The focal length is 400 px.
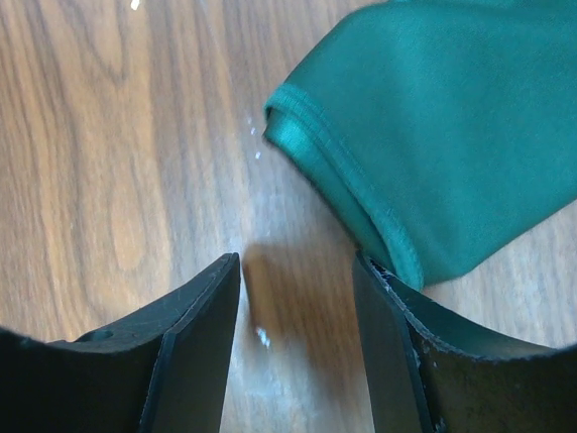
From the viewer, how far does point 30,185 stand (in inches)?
7.20

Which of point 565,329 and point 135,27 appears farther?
point 135,27

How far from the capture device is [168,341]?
72 mm

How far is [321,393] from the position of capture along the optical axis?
157mm

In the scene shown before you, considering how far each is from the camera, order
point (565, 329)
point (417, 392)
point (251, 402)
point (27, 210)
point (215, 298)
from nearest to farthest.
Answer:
point (417, 392)
point (215, 298)
point (565, 329)
point (251, 402)
point (27, 210)

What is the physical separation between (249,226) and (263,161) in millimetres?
27

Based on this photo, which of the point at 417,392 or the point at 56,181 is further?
the point at 56,181

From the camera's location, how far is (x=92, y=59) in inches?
6.90

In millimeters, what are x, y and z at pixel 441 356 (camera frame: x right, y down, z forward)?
(23, 21, 58)

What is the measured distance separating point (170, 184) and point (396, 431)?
126 millimetres

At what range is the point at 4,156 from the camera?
186 millimetres

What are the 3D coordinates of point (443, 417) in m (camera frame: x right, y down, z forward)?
(0.024, 0.032, 0.061)

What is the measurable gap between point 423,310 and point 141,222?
0.413 ft

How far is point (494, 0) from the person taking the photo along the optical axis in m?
0.130

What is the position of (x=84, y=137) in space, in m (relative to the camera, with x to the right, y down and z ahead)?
(-0.090, -0.035, 0.177)

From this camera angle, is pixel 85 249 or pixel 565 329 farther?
pixel 85 249

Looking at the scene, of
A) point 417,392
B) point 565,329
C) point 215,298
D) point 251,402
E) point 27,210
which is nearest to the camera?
point 417,392

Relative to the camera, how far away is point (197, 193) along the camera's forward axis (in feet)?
0.544

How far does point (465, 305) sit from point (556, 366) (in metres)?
0.117

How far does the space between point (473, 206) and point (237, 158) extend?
9.0 centimetres

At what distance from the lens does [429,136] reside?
120mm

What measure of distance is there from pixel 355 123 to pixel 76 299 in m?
0.146

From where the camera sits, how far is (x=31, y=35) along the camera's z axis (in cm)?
18.1
